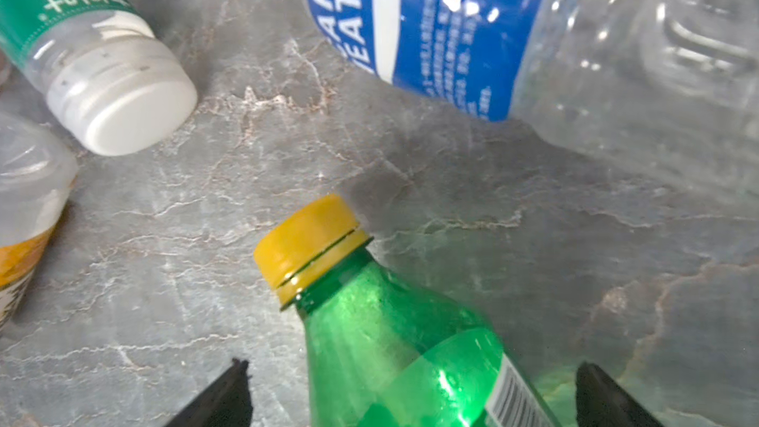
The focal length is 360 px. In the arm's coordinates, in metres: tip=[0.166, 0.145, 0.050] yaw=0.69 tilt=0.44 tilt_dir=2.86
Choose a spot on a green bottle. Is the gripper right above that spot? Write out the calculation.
Green bottle: pixel (365, 315)
Where the gripper would land: (408, 385)
Gap right in the image ≈ -0.010 m
Gap up in the image ≈ 0.019 m
Image right, in the arm's axes = (cos(yaw), sin(yaw)) = (cos(0.69), sin(0.69)) = (0.771, 0.637)
Image up, in the arm's axes = (-sin(yaw), cos(yaw)) = (-0.637, 0.771)
Move = gap right * image right + gap up * image up = -0.010 * (0.771, 0.637) + 0.019 * (-0.637, 0.771) = (-0.020, 0.008) m
Target = tip + move = (0.166, 0.145) + (-0.020, 0.008) = (0.146, 0.153) m
Distance to move = sqrt((-0.020)^2 + 0.008^2) = 0.022 m
Lined up (within 0.02 m)? 0.022 >= 0.02, so no
